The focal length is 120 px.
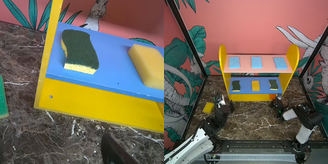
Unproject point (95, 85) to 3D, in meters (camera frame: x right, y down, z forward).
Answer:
(0.023, 0.005, 0.261)

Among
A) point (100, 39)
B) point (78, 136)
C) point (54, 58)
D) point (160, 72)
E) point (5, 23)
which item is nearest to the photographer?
point (54, 58)

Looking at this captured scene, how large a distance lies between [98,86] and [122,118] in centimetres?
19.3

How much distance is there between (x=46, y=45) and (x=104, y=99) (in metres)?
0.293

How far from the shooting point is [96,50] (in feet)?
1.070

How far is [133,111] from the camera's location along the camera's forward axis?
44.2cm

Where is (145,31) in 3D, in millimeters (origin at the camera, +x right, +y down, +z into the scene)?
(282, -223, 644)

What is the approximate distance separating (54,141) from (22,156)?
0.077m

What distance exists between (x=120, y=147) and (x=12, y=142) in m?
0.265

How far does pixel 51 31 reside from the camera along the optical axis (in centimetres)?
16.3

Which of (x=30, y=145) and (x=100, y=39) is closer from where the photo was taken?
(x=30, y=145)

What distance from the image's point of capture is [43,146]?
0.285 m

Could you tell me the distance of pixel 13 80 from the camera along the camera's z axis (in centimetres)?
34.6

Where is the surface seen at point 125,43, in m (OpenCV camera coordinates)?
(0.123, -0.110, 0.400)

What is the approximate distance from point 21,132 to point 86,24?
50.3 centimetres

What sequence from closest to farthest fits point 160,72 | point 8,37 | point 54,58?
1. point 54,58
2. point 160,72
3. point 8,37

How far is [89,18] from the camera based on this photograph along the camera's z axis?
0.563m

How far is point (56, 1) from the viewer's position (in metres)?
0.135

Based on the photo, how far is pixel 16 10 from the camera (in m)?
0.485

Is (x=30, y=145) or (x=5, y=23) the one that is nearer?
(x=30, y=145)

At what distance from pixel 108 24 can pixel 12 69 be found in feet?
1.525

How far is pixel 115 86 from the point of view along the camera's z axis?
0.275 m

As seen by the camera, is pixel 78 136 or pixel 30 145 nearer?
pixel 30 145
